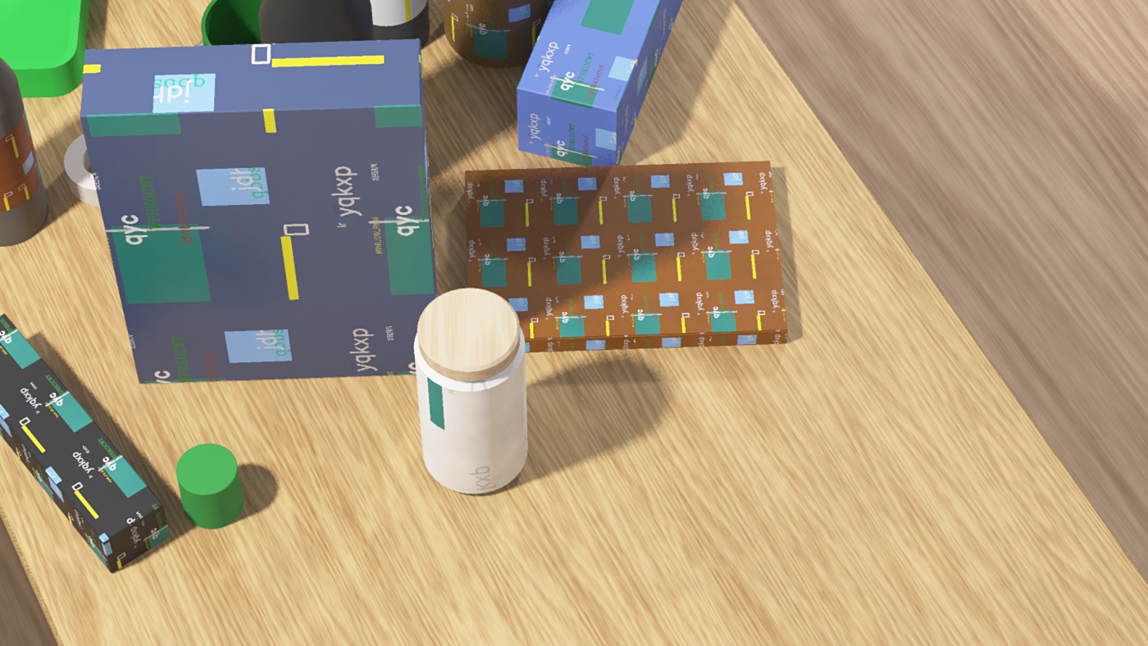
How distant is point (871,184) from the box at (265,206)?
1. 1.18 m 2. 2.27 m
1.
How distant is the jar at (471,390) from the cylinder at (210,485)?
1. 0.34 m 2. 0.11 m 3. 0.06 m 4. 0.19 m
4.
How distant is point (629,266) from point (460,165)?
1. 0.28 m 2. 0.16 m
2.
